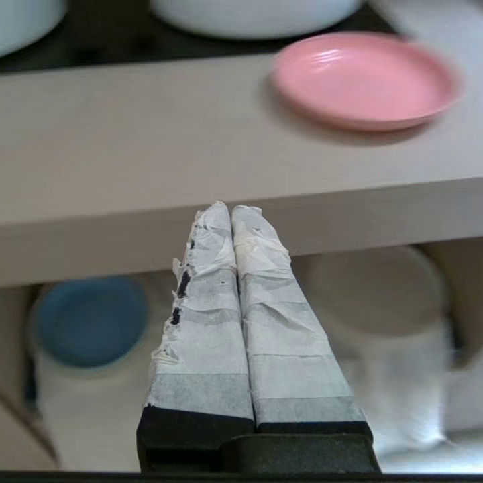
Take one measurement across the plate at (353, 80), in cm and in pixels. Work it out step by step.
Physical size: about 19.6 cm
Edges: (270, 74), (457, 89)
Size in pixels = sqrt((457 - 270)^2 + (89 - 74)^2) = 188 px
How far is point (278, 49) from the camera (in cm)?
56.9
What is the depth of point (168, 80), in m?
0.524
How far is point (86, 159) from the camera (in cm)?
42.9
